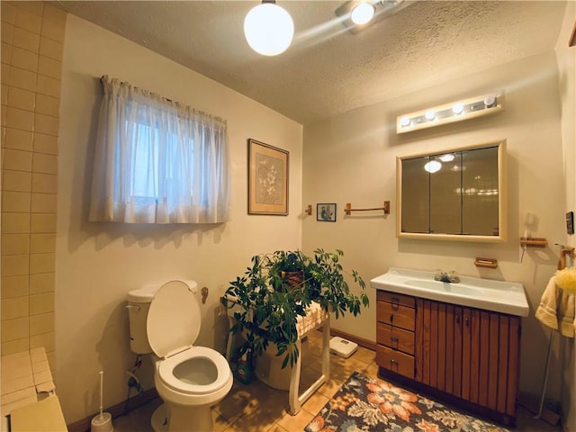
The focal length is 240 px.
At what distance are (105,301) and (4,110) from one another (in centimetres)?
118

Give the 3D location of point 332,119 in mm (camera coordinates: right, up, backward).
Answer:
(527, 1145, -2840)

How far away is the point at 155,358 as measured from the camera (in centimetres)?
153

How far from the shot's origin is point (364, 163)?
8.50ft

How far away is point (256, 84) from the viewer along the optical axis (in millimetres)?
2158

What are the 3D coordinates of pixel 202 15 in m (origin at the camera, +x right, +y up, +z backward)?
(-0.51, 1.19, -1.42)

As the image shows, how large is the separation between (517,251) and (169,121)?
2.77 m

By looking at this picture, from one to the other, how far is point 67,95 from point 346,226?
8.18 ft

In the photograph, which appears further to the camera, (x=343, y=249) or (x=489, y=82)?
(x=343, y=249)

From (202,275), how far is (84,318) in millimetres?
774

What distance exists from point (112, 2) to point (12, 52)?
0.58 meters

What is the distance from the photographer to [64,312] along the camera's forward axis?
4.64 feet

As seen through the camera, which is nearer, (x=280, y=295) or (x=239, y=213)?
(x=280, y=295)

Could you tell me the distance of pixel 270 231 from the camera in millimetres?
2674

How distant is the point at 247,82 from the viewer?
2.13 m

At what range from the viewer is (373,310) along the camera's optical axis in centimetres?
249

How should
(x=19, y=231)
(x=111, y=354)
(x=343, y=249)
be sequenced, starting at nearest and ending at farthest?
(x=19, y=231)
(x=111, y=354)
(x=343, y=249)

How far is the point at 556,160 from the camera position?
5.57 ft

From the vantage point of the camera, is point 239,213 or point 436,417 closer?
point 436,417

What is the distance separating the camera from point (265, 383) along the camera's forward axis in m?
1.95

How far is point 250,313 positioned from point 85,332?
106 centimetres

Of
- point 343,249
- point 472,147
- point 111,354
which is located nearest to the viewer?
point 111,354

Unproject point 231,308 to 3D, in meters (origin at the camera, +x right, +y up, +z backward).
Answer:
(-0.51, -0.83, -2.17)
